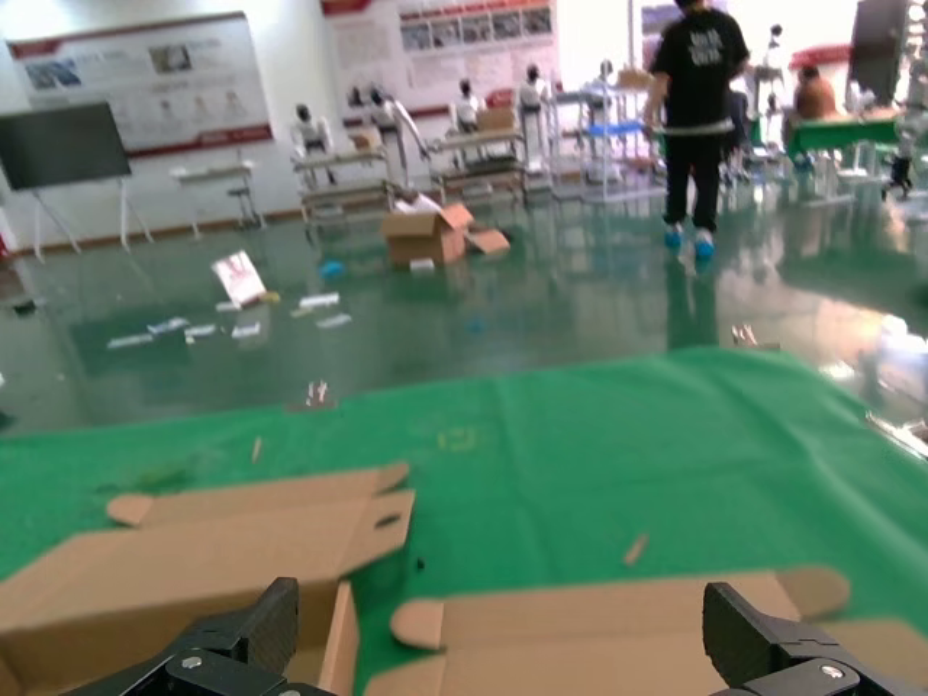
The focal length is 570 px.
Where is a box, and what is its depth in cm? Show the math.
Position in the image: (424, 235)
Endpoints: (387, 243), (464, 232)
Span in pixels = √((464 − 387)² + (243 − 232)²) = 78 px
Real span ≈ 60.3 cm
Distance = focal length × real span ÷ span in pixels = 570 × 60.3 ÷ 78 = 440.7 cm
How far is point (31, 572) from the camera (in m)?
0.464
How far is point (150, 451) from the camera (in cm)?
70.0
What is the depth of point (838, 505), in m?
0.463
